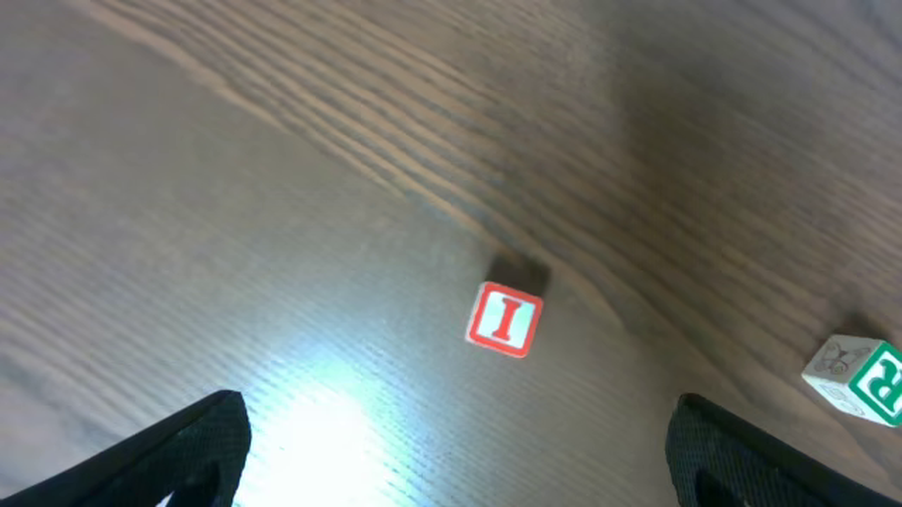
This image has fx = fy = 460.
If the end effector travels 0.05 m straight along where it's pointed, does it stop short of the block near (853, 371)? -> yes
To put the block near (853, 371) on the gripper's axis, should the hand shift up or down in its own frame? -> down
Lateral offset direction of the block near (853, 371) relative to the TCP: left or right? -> right
